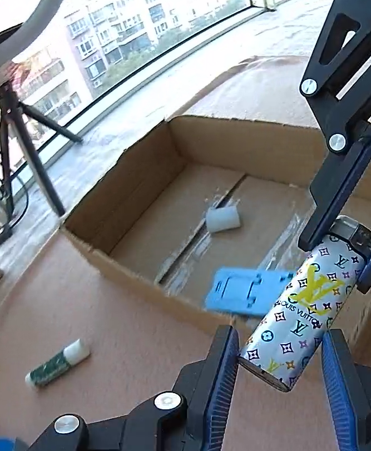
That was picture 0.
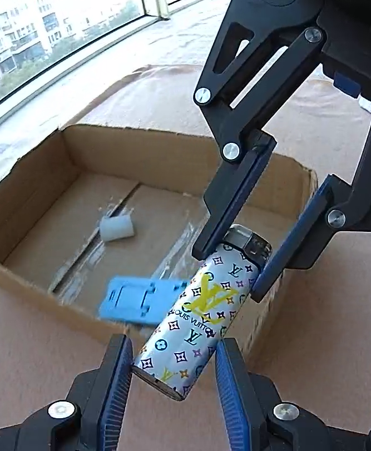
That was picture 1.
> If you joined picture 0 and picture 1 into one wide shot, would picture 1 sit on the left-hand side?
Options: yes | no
no
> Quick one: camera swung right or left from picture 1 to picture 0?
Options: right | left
left
